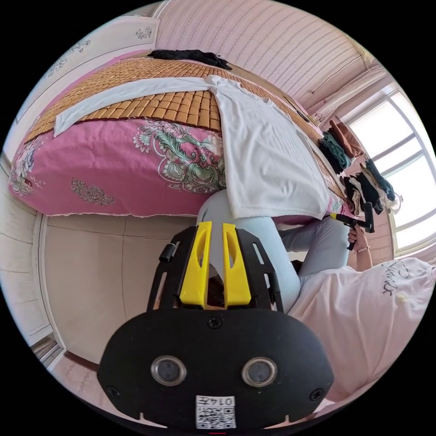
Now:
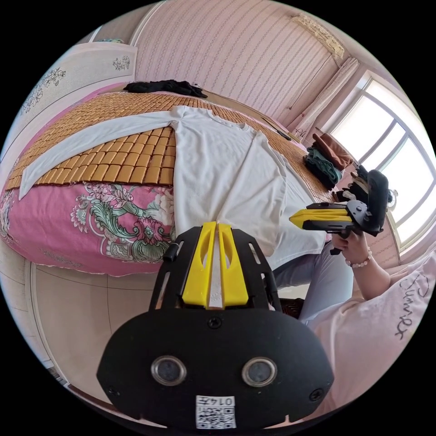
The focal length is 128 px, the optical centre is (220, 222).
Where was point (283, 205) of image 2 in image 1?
[298, 168]
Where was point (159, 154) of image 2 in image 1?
[205, 109]
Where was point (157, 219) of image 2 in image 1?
[210, 150]
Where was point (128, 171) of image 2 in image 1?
[184, 116]
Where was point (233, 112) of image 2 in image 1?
[257, 87]
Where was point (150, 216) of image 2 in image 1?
[205, 147]
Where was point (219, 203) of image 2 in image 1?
[252, 150]
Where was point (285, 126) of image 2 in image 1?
[305, 109]
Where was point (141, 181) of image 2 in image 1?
[196, 124]
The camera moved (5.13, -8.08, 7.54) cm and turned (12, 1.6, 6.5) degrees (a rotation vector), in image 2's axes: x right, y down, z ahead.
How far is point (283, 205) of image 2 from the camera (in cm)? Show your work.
Same point in image 1: (298, 168)
Lens distortion: too large to triangulate
Depth ~ 28.8 cm
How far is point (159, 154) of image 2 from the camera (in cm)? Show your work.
Same point in image 1: (205, 109)
Lens distortion: too large to triangulate
Depth ~ 21.9 cm
